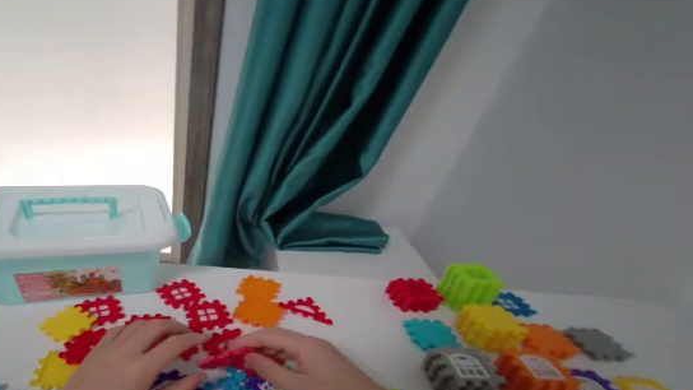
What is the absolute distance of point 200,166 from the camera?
3.468ft

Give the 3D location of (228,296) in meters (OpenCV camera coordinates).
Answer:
(-0.146, 0.174, 0.490)

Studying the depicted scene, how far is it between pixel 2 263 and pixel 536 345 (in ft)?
2.026

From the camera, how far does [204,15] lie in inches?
32.65

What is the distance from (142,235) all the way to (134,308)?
0.124 meters

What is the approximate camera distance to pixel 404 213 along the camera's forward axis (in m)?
1.305

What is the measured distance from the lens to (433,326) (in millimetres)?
537

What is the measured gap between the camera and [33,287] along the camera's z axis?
366 mm

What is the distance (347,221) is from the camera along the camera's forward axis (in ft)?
4.020

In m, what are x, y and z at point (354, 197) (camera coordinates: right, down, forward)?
(0.018, 0.011, 1.243)

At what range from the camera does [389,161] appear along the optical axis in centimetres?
120.2

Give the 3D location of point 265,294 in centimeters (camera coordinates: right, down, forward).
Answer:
(-10.1, 17.4, 51.2)

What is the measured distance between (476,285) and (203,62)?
79.0 centimetres

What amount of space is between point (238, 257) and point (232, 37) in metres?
0.841

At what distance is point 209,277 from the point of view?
0.521m

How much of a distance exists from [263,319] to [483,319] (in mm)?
247

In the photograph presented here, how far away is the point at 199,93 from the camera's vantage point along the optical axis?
93.1 cm

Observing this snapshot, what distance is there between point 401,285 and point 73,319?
419 mm
